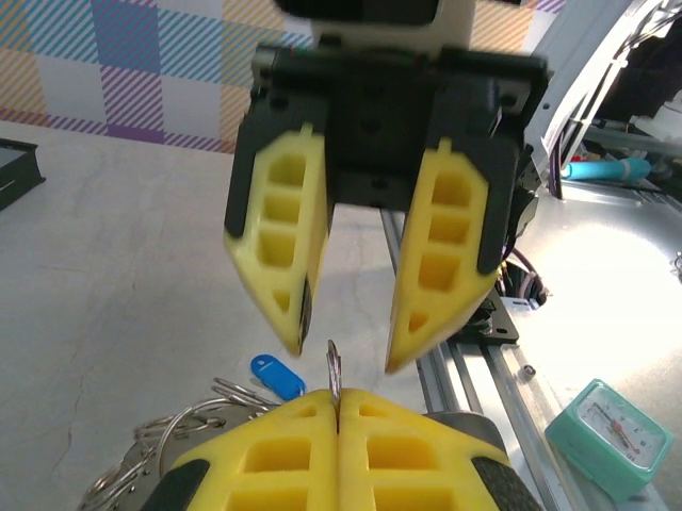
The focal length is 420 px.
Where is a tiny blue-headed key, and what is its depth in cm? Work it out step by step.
Position in the image: (269, 369)
Edges: (268, 388), (286, 367)
Span in pixels = √((286 - 268)² + (388 - 367)²) = 28 px
True span ≈ 2.1 cm
Distance from the camera = focal length · true span / span in pixels = 420 · 2.1 / 28 = 31.5 cm
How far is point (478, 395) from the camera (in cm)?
33.3
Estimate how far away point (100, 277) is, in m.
0.364
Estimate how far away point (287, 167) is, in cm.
12.5
